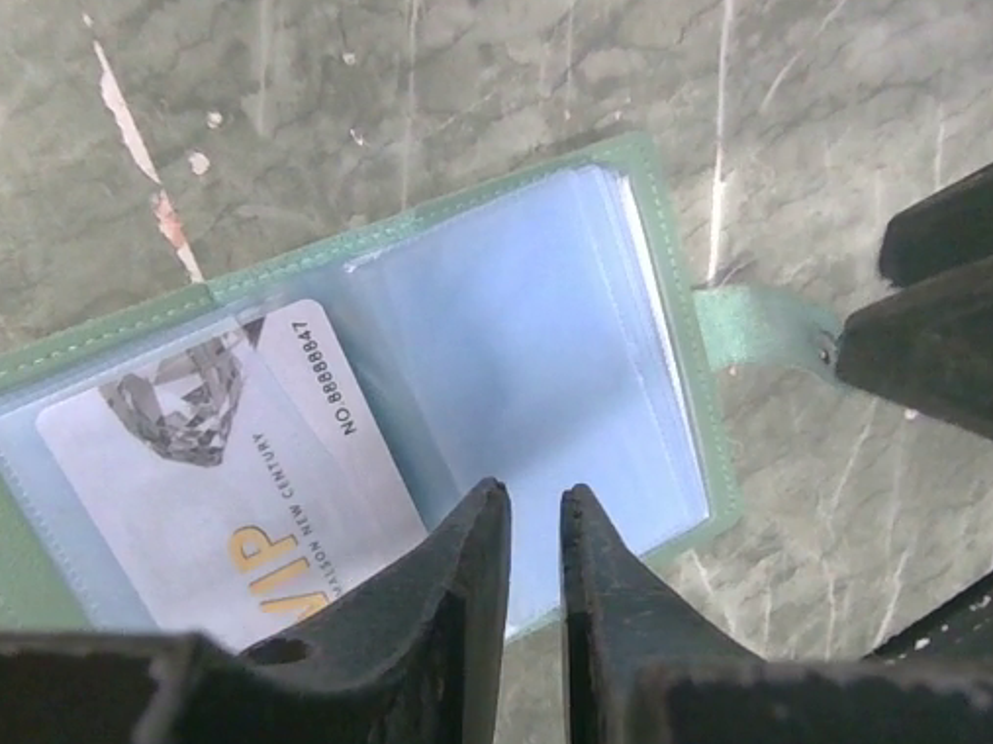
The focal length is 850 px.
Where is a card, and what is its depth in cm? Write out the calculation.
Position in the image: (222, 457)
Edges: (108, 545), (373, 418)
Size in the image = sqrt((373 - 108)^2 + (545 - 418)^2) = 294 px
Physical size ≈ 5.4 cm
Distance from the camera = focal length * physical size / size in the image = 850 * 5.4 / 294 = 15.6 cm
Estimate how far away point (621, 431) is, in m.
0.202
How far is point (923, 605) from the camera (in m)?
0.273
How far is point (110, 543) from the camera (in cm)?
15.6
